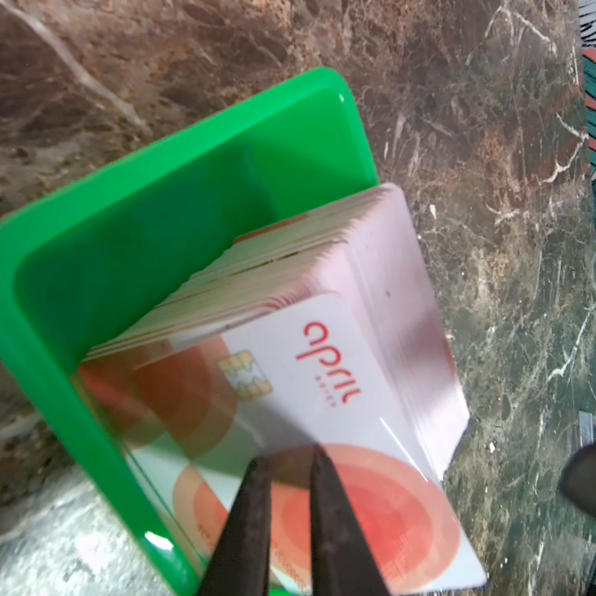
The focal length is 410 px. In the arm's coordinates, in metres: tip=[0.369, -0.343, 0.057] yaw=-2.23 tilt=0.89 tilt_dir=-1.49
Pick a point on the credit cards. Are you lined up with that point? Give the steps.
Credit cards: at (283, 392)
Spot straight below the gripper: (286, 478)
Offset right in the image ≈ -0.012 m
Offset up in the image ≈ 0.022 m
Image right, in the arm's axes = (cos(yaw), sin(yaw)) = (cos(-2.23), sin(-2.23)) = (-0.612, -0.790)
Image up, in the arm's axes = (-sin(yaw), cos(yaw)) = (0.790, -0.612)
Move = offset right × image right + offset up × image up = -0.012 × (-0.612, -0.790) + 0.022 × (0.790, -0.612) = (0.025, -0.004) m
Target = tip + move = (0.369, -0.343) + (0.025, -0.004) = (0.394, -0.347) m
Length of the move = √(0.025² + (-0.004)²) = 0.025 m
Lined up (within 0.02 m)? 0.025 ≥ 0.02, so no
